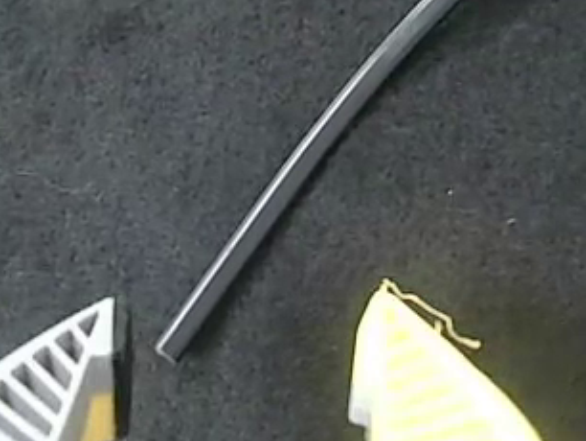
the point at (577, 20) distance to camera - 6.2 in
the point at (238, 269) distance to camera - 6.2 in
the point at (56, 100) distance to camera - 6.8 in
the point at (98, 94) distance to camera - 6.8 in
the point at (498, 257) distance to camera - 5.9 in
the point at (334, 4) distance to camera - 6.6 in
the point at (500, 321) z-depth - 5.8 in
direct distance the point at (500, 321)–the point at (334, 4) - 2.6 in
